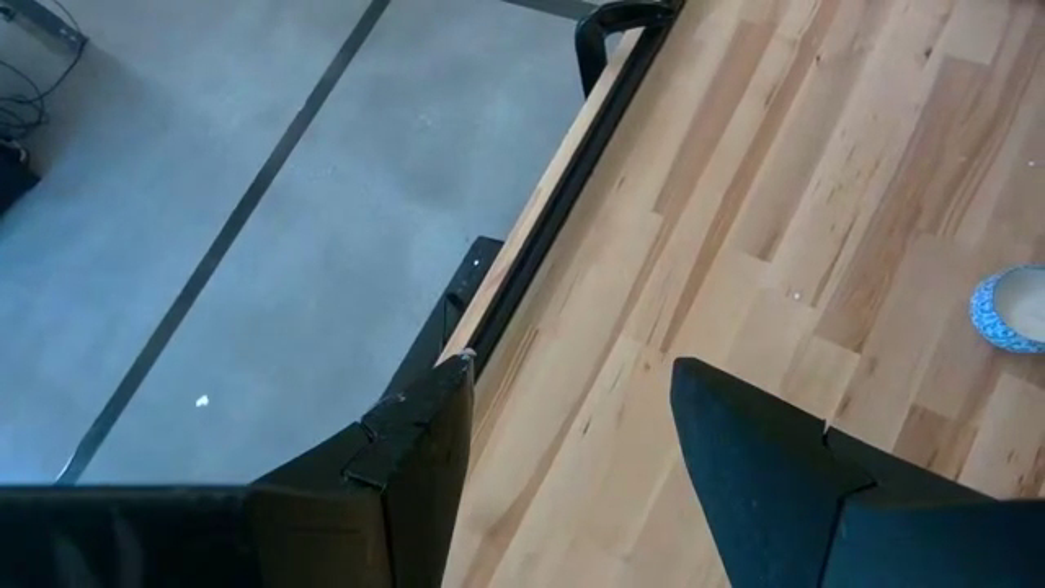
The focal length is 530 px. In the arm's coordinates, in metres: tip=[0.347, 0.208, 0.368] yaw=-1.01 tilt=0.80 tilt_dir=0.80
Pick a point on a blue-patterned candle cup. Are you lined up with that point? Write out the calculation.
Blue-patterned candle cup: at (1006, 304)
Where the gripper would land if it went straight down: (646, 498)
Offset right in the image ≈ 0.270 m
Offset up in the image ≈ 0.123 m
Image right, in the arm's axes = (cos(yaw), sin(yaw)) = (cos(-1.01), sin(-1.01)) = (0.532, -0.847)
Image up, in the arm's axes = (-sin(yaw), cos(yaw)) = (0.847, 0.532)
Move = offset right × image right + offset up × image up = 0.270 × (0.532, -0.847) + 0.123 × (0.847, 0.532) = (0.248, -0.163) m
Goal = tip + move = (0.347, 0.208) + (0.248, -0.163) = (0.595, 0.045) m
Length of the move = √(0.248² + (-0.163)²) = 0.297 m
Lined up (within 0.02 m)? 0.297 ≥ 0.02, so no
